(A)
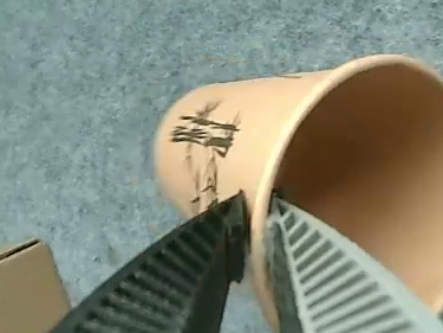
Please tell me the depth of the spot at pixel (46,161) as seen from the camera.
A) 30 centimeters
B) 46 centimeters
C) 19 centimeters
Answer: A
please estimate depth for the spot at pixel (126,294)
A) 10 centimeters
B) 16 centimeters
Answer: A
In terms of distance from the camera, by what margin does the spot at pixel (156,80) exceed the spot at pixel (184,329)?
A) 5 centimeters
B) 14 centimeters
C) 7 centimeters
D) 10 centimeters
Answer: B
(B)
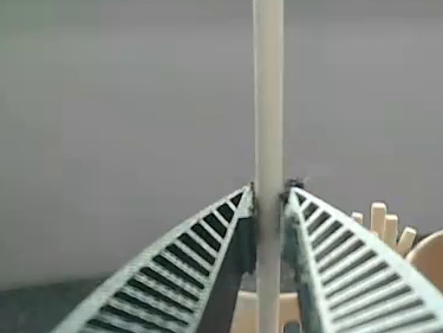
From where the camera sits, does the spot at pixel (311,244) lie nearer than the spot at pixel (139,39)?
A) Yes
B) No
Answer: A
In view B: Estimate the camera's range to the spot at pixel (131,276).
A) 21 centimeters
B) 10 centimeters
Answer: B
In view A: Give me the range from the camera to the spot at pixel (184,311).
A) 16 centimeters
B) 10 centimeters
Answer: B
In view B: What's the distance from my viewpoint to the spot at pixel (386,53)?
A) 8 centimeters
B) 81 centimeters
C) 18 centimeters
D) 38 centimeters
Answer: D
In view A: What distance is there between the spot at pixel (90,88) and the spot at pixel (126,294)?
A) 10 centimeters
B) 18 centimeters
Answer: B
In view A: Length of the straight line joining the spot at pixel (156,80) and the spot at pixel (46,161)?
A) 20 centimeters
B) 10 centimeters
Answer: B
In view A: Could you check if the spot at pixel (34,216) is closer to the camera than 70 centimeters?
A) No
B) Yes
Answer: B
